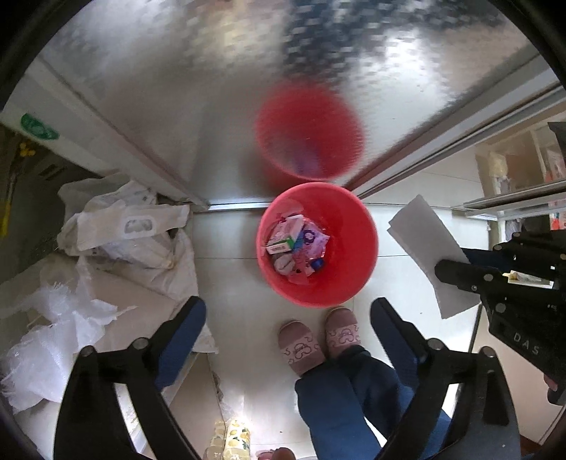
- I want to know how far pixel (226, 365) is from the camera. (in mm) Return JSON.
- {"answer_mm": 534}
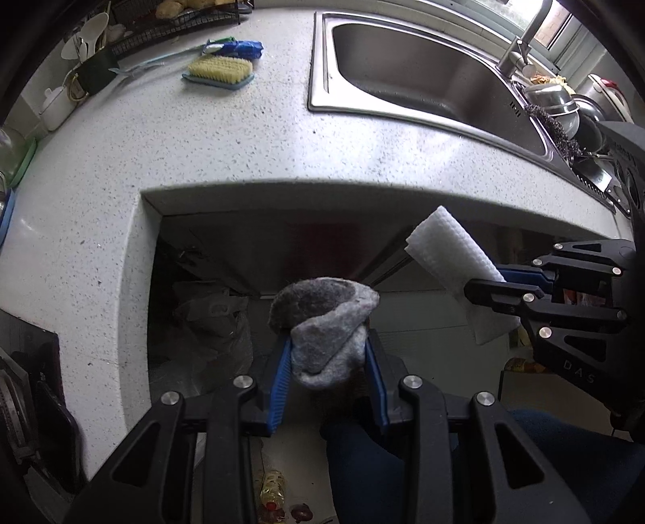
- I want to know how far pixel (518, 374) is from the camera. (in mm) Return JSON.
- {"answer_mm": 845}
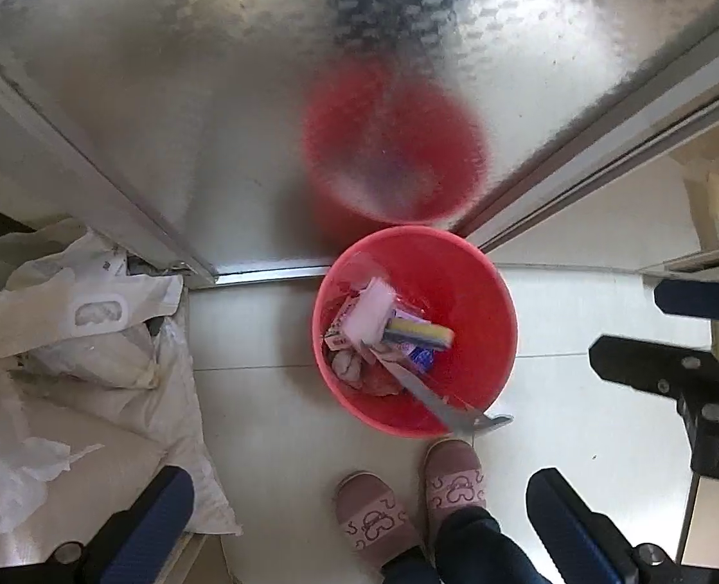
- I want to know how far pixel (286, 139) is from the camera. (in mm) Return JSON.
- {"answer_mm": 221}
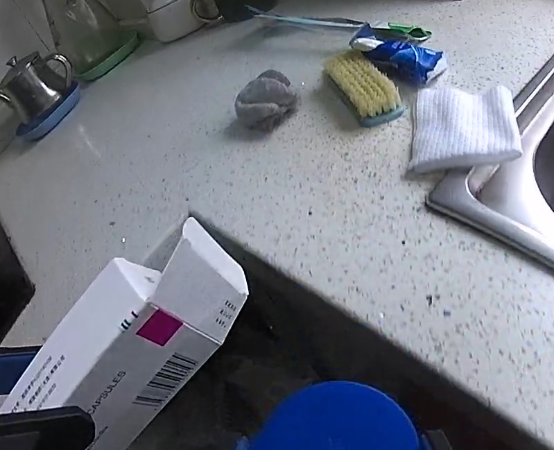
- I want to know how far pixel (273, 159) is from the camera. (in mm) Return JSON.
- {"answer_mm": 333}
